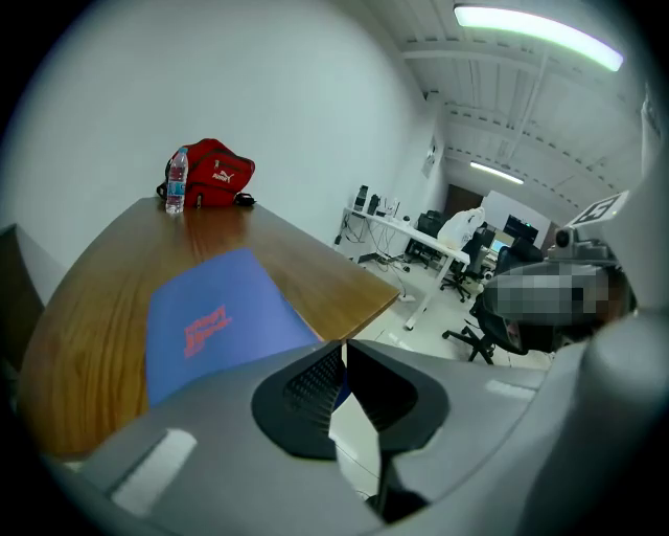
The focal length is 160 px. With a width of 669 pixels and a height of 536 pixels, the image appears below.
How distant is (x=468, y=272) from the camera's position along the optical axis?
2.08m

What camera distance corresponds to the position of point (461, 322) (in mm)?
1723

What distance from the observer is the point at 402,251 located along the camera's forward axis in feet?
10.46

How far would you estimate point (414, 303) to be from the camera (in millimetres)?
1855

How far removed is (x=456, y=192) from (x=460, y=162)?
1.33 m

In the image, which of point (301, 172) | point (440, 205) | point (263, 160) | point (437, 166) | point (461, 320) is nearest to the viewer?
point (263, 160)

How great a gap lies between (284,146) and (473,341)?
238.8 cm

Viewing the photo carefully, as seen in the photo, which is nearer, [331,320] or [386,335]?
[331,320]

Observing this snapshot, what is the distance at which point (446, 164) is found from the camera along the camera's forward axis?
3576 millimetres

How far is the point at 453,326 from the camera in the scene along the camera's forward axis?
163.6 centimetres

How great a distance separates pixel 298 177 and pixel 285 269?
3.236 ft

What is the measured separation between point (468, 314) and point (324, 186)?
2608 mm

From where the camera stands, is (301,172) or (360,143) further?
(360,143)

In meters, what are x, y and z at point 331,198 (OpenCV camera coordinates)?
(-0.058, -0.609, 1.343)

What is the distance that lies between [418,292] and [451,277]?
51.53 inches

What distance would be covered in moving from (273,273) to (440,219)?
3.42m

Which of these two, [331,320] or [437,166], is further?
[437,166]

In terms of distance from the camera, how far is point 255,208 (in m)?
0.65

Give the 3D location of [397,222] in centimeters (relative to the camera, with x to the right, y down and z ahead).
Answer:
(55.5, -41.4, 139.8)

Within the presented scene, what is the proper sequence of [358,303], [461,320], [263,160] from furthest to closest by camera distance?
1. [461,320]
2. [263,160]
3. [358,303]

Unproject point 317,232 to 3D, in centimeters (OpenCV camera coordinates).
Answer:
(-19.5, -31.2, 143.1)

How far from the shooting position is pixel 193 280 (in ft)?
0.58

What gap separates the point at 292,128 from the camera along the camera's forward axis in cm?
78.5
